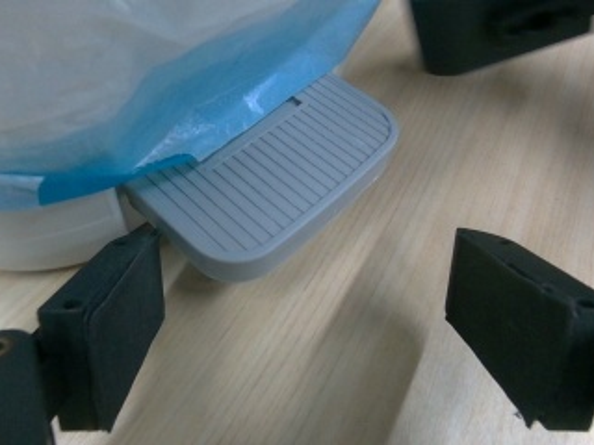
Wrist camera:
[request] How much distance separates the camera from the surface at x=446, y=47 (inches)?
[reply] Around 4.1 in
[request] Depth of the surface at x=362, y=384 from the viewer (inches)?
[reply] Around 4.3 in
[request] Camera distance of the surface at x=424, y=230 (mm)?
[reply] Around 140 mm
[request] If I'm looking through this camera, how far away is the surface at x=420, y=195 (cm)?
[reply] Around 14.8 cm
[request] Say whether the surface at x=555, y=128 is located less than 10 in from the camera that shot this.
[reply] Yes
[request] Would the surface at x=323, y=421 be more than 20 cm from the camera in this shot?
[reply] No
